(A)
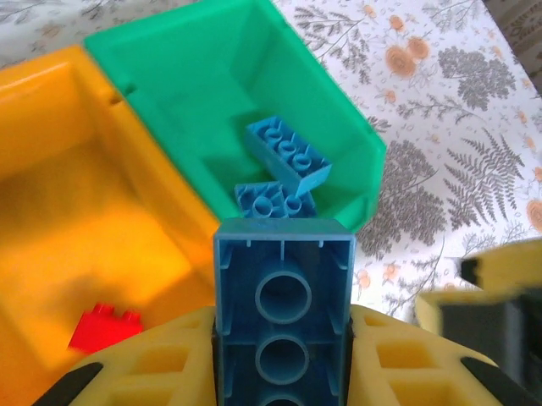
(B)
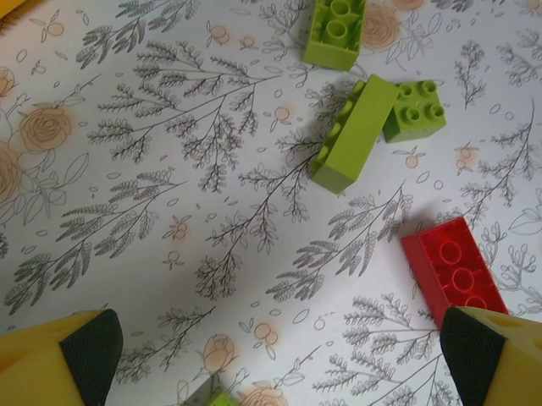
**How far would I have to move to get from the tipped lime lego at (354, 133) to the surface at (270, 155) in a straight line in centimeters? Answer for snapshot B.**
5.2

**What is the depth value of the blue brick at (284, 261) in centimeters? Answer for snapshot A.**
8.3

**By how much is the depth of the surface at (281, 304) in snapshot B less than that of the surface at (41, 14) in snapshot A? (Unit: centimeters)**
5.6

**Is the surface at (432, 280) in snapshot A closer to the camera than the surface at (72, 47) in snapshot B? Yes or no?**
No.

